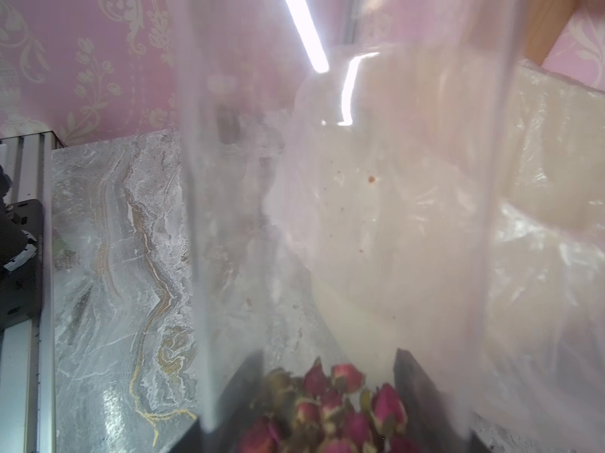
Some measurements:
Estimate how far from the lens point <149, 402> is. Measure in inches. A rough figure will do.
approx. 11 in
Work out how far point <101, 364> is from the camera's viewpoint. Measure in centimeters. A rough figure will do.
approx. 29 cm
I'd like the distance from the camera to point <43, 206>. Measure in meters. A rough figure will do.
approx. 0.43 m
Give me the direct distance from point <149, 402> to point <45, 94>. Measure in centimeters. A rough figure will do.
approx. 57 cm
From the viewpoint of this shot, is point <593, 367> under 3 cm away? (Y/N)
N
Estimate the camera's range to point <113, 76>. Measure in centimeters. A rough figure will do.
approx. 55 cm
